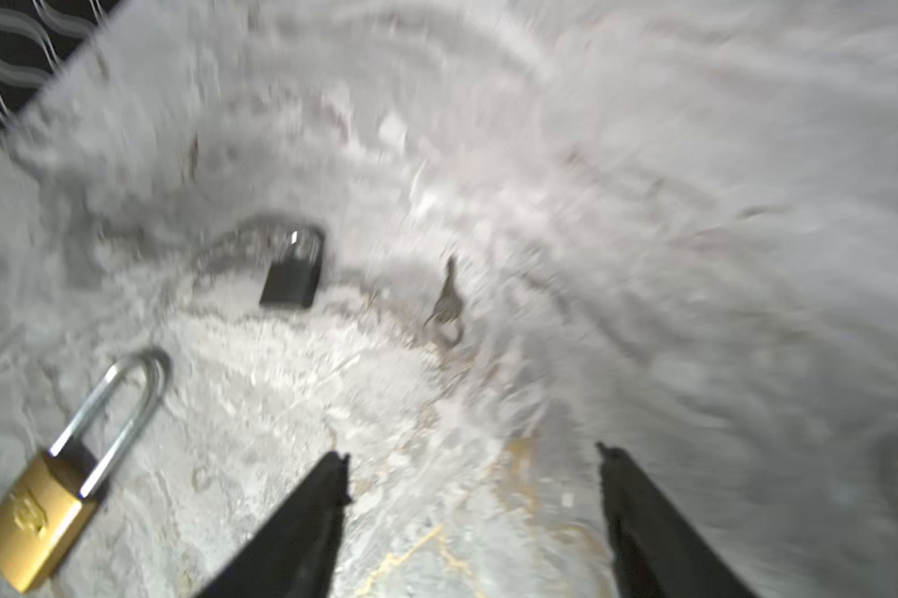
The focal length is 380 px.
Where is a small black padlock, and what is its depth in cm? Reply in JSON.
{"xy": [295, 271], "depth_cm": 24.5}
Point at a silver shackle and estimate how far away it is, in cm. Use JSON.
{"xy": [143, 359], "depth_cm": 25.6}
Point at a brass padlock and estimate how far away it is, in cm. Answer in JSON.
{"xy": [40, 516], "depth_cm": 21.3}
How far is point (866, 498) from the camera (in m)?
0.149
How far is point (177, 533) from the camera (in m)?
0.207
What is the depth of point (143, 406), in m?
0.237
